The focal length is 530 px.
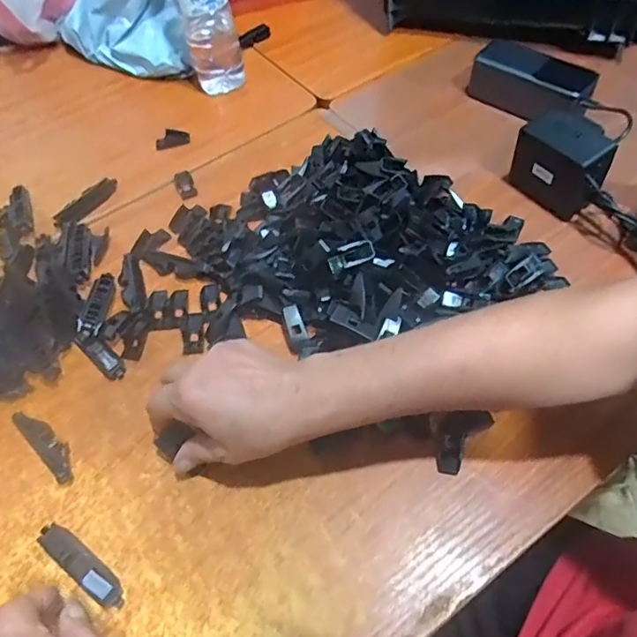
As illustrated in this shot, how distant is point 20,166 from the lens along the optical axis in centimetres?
63.4

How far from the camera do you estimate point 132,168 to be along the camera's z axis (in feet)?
2.036

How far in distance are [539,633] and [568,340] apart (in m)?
0.277

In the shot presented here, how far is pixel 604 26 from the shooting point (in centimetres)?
64.2

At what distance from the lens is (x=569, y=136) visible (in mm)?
493

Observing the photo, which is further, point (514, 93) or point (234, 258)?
point (514, 93)

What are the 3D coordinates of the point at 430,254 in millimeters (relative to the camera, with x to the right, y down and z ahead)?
(99, -57, 470)

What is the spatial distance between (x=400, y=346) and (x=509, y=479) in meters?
0.143

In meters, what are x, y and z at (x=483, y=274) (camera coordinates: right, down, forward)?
(0.145, -0.039, 0.469)

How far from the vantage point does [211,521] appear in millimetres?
394

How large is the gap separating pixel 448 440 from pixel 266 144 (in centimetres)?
41.6

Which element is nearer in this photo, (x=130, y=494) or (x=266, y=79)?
(x=130, y=494)

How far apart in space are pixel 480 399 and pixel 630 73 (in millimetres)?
535

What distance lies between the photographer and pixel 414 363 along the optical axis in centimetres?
33.3

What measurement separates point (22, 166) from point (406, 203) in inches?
18.18

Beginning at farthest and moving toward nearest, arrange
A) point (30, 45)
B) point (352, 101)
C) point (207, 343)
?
point (30, 45)
point (352, 101)
point (207, 343)

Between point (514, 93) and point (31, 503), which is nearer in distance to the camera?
point (31, 503)

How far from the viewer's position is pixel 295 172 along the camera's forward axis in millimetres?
564

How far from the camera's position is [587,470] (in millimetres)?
393

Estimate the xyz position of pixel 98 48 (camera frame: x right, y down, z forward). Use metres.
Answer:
(-0.304, -0.373, 0.733)

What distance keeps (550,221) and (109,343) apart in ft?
1.429

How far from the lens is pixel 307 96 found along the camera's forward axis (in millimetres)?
673

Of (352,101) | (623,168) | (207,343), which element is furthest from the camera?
(352,101)
